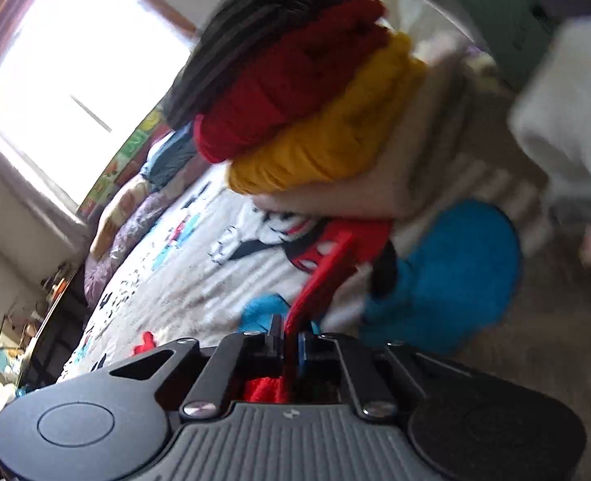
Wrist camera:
the surface at x=211, y=102 depth (from camera)	22.6 cm
the surface at x=515, y=352 depth (from camera)	9.1 cm
the surface at x=227, y=15 depth (from camera)	15.2 cm
the surface at x=278, y=120 depth (from camera)	20.4 cm
the surface at x=175, y=179 depth (from camera)	116.3 cm
the surface at x=464, y=39 depth (from camera)	22.3 cm
the surface at x=211, y=102 to the surface at x=227, y=15 straight line	8.4 cm
